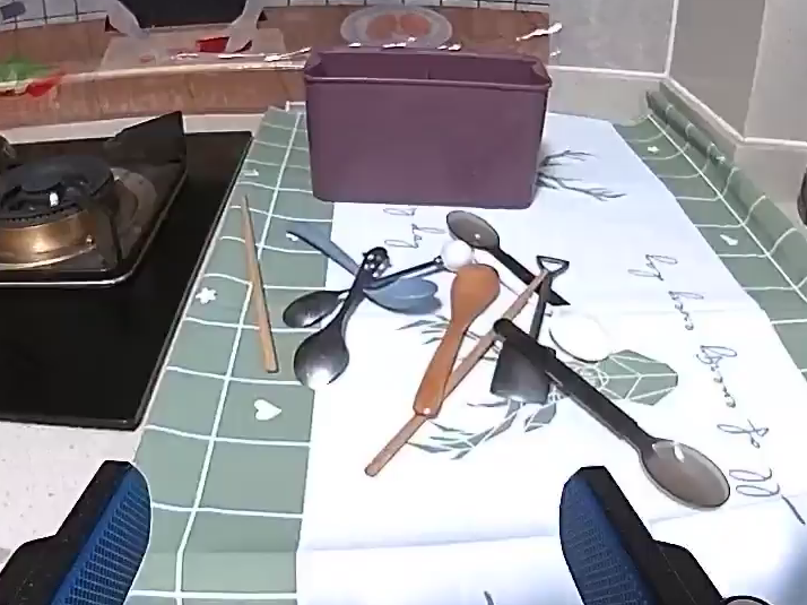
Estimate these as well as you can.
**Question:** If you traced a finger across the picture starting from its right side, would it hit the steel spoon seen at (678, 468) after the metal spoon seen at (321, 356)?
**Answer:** no

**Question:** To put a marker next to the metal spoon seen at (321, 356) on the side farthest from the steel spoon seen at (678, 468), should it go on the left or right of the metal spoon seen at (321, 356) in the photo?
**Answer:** left

